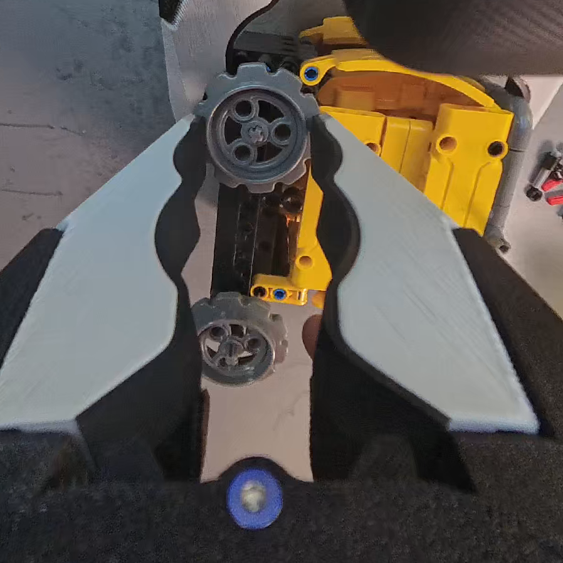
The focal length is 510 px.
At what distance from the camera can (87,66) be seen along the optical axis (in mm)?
213

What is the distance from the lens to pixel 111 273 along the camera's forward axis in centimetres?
8.4

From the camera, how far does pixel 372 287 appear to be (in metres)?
0.084

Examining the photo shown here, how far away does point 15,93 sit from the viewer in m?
0.217

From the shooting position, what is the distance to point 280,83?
0.138m

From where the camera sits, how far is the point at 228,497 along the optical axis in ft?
0.190

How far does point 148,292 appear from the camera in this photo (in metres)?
0.081

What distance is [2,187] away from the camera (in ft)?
0.809
